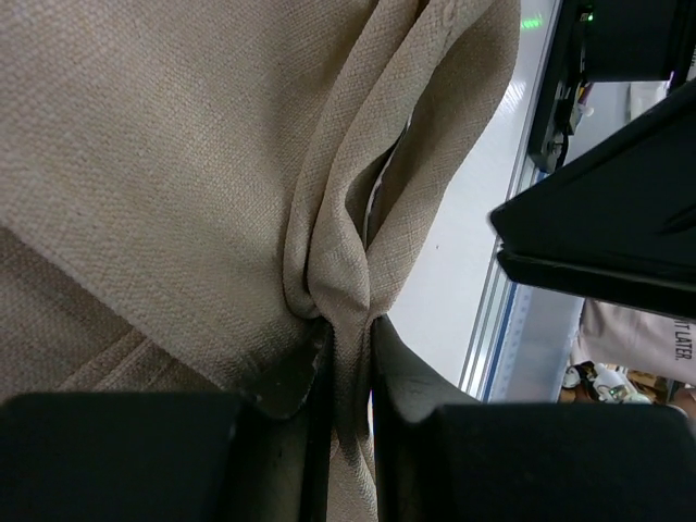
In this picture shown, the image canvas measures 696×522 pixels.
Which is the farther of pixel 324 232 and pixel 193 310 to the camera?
pixel 324 232

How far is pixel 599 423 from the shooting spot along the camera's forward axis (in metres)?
0.03

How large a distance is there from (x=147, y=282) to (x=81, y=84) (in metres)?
0.04

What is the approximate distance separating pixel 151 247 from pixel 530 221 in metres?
0.09

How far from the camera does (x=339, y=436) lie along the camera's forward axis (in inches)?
5.05

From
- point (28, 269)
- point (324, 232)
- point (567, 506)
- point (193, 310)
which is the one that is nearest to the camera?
point (567, 506)

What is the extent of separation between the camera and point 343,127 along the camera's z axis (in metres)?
0.12

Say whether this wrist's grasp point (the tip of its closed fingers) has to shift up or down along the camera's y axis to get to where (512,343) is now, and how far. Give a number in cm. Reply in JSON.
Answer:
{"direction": "down", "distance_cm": 5.5}

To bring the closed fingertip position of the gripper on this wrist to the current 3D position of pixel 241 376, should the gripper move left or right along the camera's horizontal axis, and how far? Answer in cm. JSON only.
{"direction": "left", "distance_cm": 2.7}

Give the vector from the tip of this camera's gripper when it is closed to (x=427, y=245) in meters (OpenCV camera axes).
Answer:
(0.038, -0.027, 0.058)

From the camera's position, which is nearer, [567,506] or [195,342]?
[567,506]

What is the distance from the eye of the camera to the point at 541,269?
118 millimetres

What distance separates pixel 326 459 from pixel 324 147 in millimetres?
81

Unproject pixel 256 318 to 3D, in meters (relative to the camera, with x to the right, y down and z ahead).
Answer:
(-0.026, 0.015, 0.112)

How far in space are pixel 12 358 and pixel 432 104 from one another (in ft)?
0.38

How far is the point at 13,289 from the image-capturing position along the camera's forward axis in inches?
2.87

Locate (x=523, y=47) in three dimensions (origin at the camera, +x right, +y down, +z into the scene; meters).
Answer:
(0.102, -0.130, 0.254)

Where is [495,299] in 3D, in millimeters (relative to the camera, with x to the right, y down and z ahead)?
(106, 27, 319)

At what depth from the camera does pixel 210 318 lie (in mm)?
98

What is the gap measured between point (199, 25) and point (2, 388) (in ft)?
0.26

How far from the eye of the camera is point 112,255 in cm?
7.9

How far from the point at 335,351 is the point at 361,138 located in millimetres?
62

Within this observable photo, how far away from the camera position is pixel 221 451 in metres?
0.03

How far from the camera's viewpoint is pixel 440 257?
224mm

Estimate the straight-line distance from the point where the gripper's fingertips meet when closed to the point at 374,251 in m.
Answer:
0.03

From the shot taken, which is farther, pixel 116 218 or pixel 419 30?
pixel 419 30

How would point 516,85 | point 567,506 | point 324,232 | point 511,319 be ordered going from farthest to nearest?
point 511,319 → point 516,85 → point 324,232 → point 567,506
